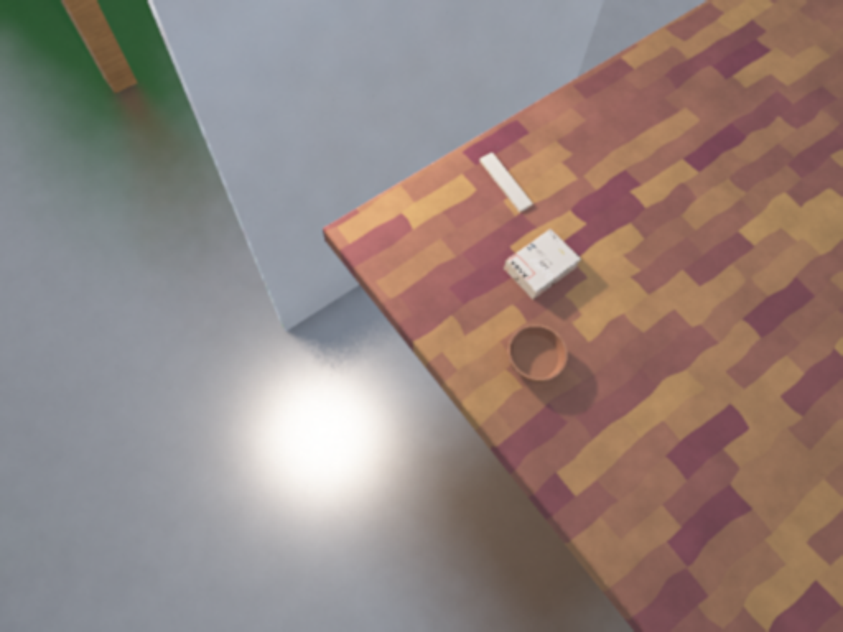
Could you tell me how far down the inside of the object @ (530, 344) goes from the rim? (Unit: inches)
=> 0.6
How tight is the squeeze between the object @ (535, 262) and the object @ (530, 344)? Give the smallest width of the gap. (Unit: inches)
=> 1.5
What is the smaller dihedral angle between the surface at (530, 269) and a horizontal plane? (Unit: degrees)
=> 1
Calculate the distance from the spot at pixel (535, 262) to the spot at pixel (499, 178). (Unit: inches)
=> 4.9
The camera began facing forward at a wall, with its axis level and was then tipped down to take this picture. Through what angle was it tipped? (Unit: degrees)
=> 66
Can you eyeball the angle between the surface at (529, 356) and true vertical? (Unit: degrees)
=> 90
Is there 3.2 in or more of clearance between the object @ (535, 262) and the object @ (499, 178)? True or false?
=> False.
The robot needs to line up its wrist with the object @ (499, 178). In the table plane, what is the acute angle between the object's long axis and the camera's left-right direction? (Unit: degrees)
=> 59
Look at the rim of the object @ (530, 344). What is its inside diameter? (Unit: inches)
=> 2.2
